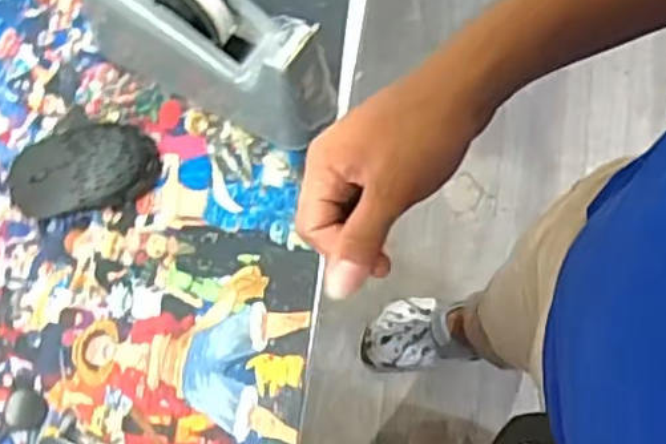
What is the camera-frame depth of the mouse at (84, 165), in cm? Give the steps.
Edge pixels: (6, 182), (159, 155)
Physical size parallel to the image plane ≈ 11.5 cm
Size in the image = √((159 − 6)² + (182 − 155)²) = 155 px
Focal length ≈ 810 px
Distance = focal length × physical size ÷ size in the image = 810 × 11.5 ÷ 155 = 60.1 cm
